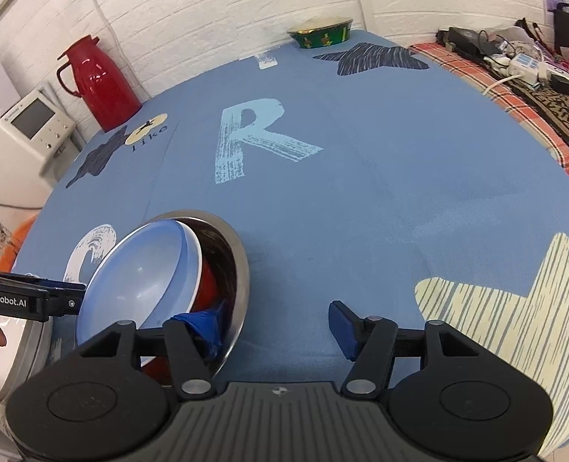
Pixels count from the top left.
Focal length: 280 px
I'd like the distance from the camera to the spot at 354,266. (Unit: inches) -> I'd estimate 7.2 inches.
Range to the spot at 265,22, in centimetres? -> Roughly 60.7 centimetres from the viewpoint.
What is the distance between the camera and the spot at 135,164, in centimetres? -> Estimated at 40.4 centimetres.
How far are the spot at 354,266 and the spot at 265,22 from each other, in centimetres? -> Around 73.3 centimetres, point to point.
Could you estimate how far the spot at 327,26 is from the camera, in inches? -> That's 19.5 inches.
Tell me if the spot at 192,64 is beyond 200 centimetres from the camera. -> Nope.
